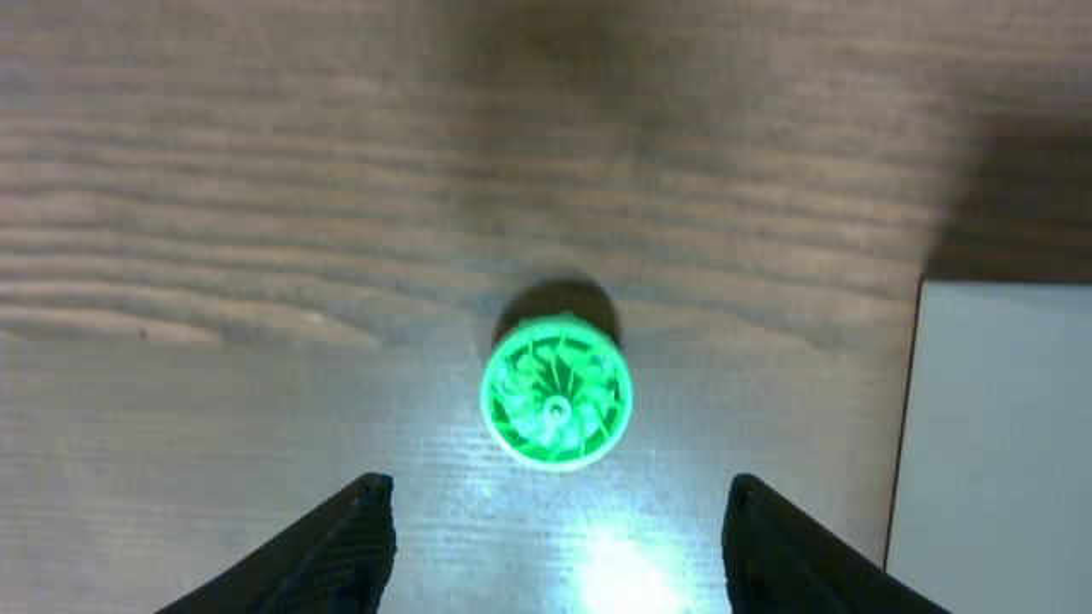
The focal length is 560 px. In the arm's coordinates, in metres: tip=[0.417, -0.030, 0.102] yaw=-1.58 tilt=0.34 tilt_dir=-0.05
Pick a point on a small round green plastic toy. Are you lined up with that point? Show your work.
Small round green plastic toy: at (555, 382)
Going straight down, the gripper lands at: (543, 379)
Offset right in the image ≈ 0.004 m
Offset up in the image ≈ -0.001 m
Image right, in the arm's axes = (cos(yaw), sin(yaw)) = (cos(-1.58), sin(-1.58)) = (-0.009, -1.000)
Image up, in the arm's axes = (-sin(yaw), cos(yaw)) = (1.000, -0.009)
Move = offset right · image right + offset up · image up = 0.004 · (-0.009, -1.000) + (-0.001) · (1.000, -0.009) = (-0.001, -0.004) m
New position = tip + move = (0.417, -0.030) + (-0.001, -0.004) = (0.416, -0.034) m
Length of the move = √((-0.001)² + (-0.004)²) = 0.004 m
Lined up (within 0.02 m)? 0.004 < 0.02, so yes
